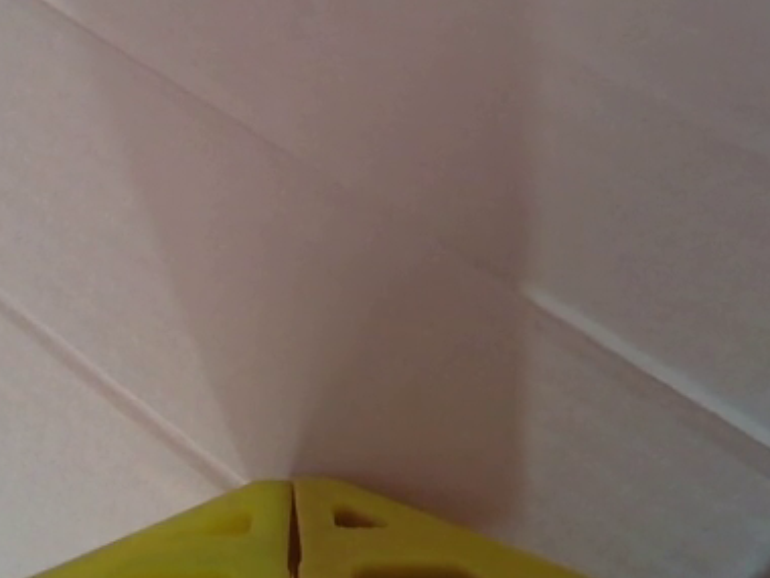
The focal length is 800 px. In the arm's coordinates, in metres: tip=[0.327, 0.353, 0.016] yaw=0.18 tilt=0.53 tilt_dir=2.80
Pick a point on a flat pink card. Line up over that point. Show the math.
Flat pink card: pixel (150, 140)
Going straight down, the gripper lands at: (310, 507)
Offset right in the image ≈ -0.020 m
Offset up in the image ≈ 0.043 m
Image right, in the arm's axes = (cos(yaw), sin(yaw)) = (cos(0.18), sin(0.18)) = (0.984, 0.179)
Image up, in the arm's axes = (-sin(yaw), cos(yaw)) = (-0.179, 0.984)
Move = offset right × image right + offset up × image up = -0.020 × (0.984, 0.179) + 0.043 × (-0.179, 0.984) = (-0.027, 0.039) m
Goal = tip + move = (0.327, 0.353) + (-0.027, 0.039) = (0.300, 0.392) m
Length of the move = √((-0.027)² + 0.039²) = 0.047 m
Already lined up (within 0.02 m)? 0.047 ≥ 0.02, so no
